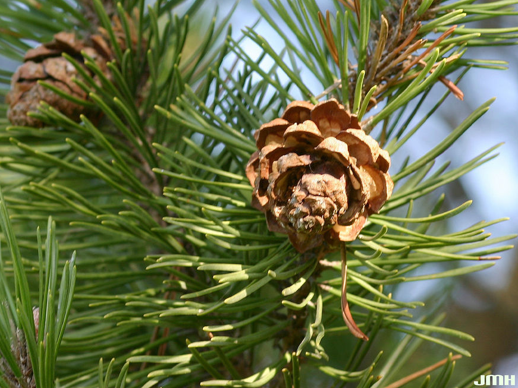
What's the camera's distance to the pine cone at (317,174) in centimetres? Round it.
25 cm
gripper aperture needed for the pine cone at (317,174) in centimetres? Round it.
4 cm
